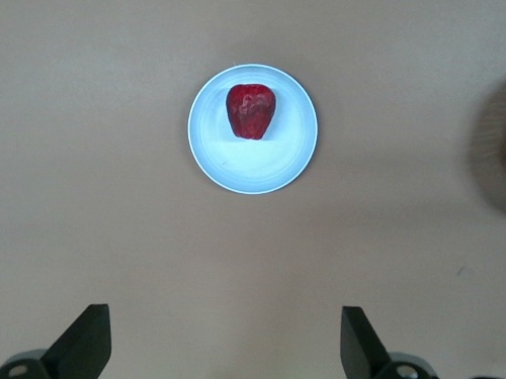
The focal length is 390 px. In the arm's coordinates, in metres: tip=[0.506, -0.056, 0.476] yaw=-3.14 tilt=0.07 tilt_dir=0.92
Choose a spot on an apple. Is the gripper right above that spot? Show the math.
Apple: pixel (250, 101)
Spot straight below the gripper: (257, 176)
Offset right in the image ≈ -0.005 m
Offset up in the image ≈ 0.116 m
Image right, in the arm's axes = (cos(yaw), sin(yaw)) = (cos(-3.14), sin(-3.14)) = (-1.000, -0.002)
Image up, in the arm's axes = (-sin(yaw), cos(yaw)) = (0.002, -1.000)
Move = offset right × image right + offset up × image up = -0.005 × (-1.000, -0.002) + 0.116 × (0.002, -1.000) = (0.005, -0.116) m
New position = tip + move = (0.506, -0.056) + (0.005, -0.116) = (0.511, -0.172) m
Length of the move = √(0.005² + (-0.116)²) = 0.116 m
Lined up (within 0.02 m)? 0.116 ≥ 0.02, so no
